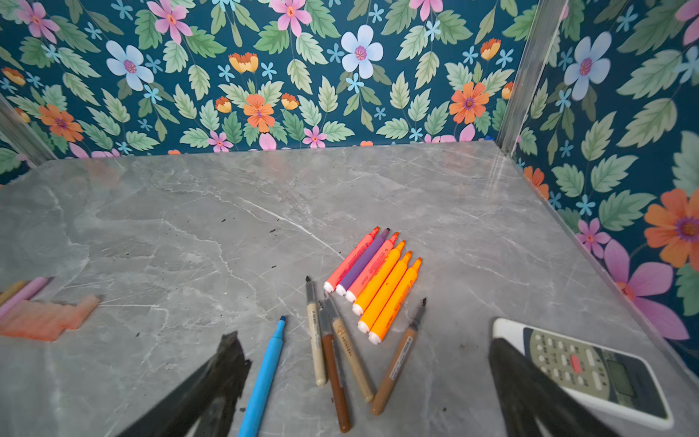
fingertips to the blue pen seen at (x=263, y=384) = 0.202m
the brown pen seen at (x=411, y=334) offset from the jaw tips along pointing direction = 0.121m
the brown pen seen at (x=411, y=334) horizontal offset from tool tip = right: 0.054m
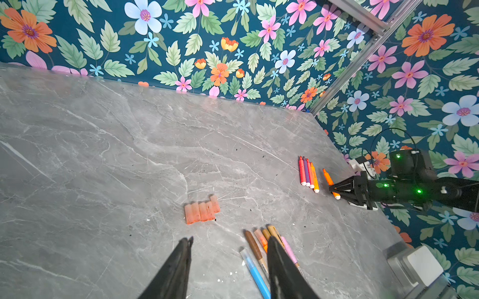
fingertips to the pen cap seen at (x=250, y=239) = 0.309m
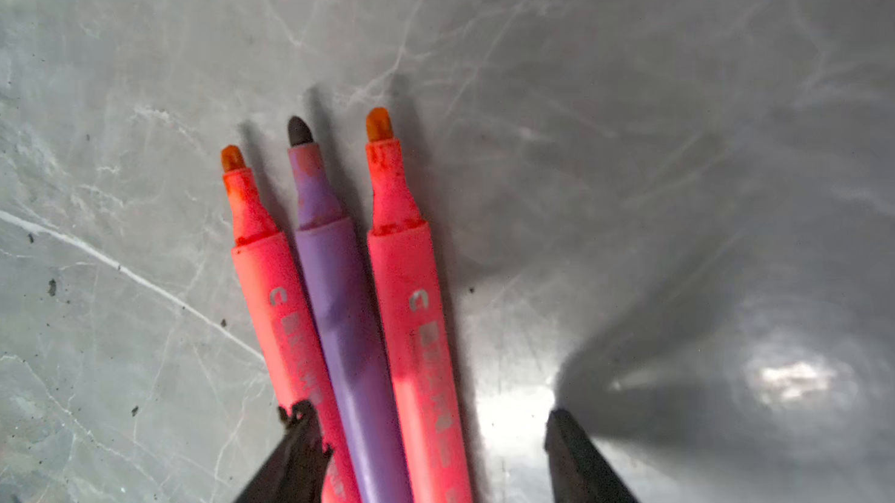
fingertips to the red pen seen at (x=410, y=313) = 0.026m
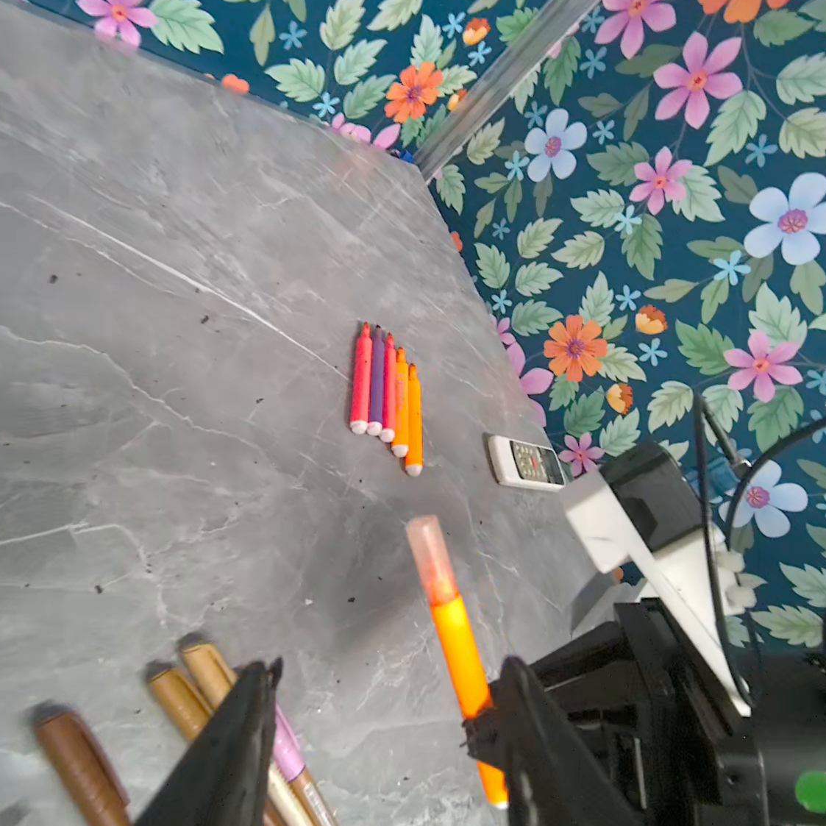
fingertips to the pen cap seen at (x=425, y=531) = 0.126m
